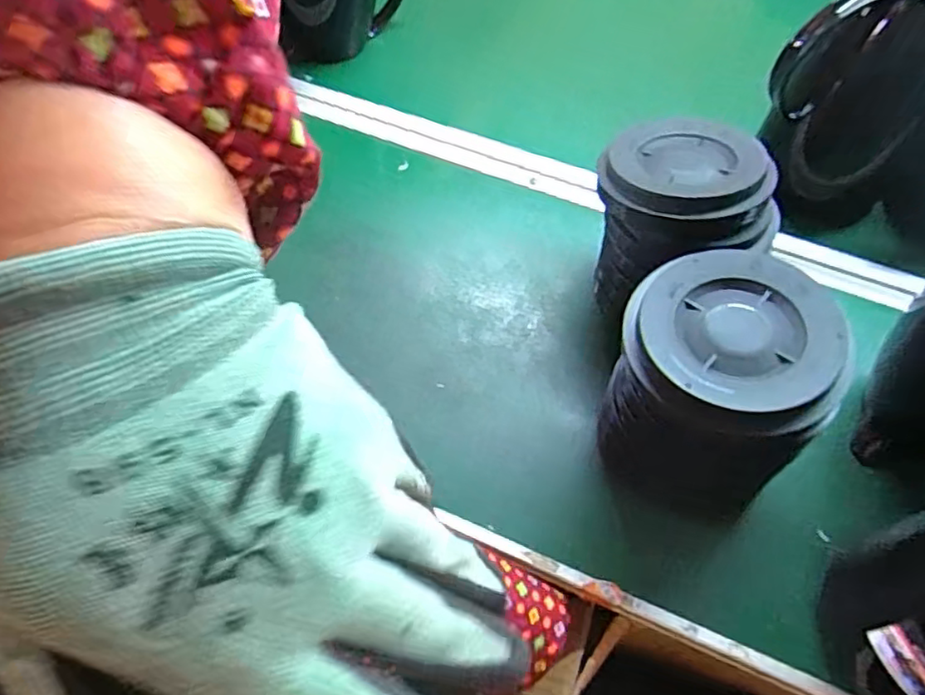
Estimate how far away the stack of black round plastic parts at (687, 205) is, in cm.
48.7
